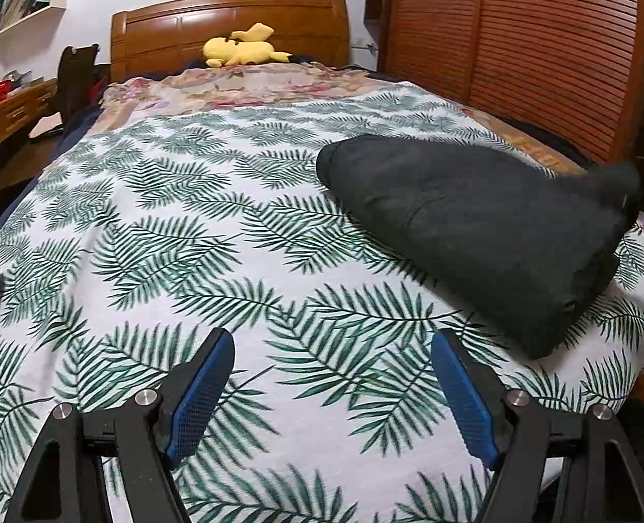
Operator: Could you tell me how far apart the palm-leaf bed sheet at pixel (185, 216) and the folded black garment at pixel (469, 226) really are? A rough figure will do. Tell me briefly.
Robot: Straight line: 35 cm.
Operator: Could you tell me how far apart the spot at pixel (147, 177) and the yellow plush toy at pixel (242, 48) really are? A rough figure will do. Tell me briefly.
Robot: Straight line: 127 cm.
Operator: Could you tell me how far apart the spot at pixel (289, 489) and the spot at pixel (509, 326) really are? A rough figure will do. Tell me briefly.
Robot: Straight line: 21 cm.
Operator: Could you tell me how far apart the spot at pixel (260, 332) and the wooden headboard at pixel (232, 25) really are? A rough figure will do. Tell me briefly.
Robot: Straight line: 180 cm.
Operator: Could you tell me how far apart the spot at pixel (412, 27) and the slatted wooden wardrobe at pixel (521, 20) really are? A rough figure will do. Tell me briefly.
Robot: Straight line: 69 cm.
Operator: Could you tell me how far apart the spot at pixel (278, 184) and the spot at pixel (444, 465) really are? A rough figure will do. Tell me briefly.
Robot: Straight line: 43 cm.
Operator: which is deeper the folded black garment at pixel (469, 226) or the spot at pixel (278, 184)
Tell me briefly.
Robot: The spot at pixel (278, 184).
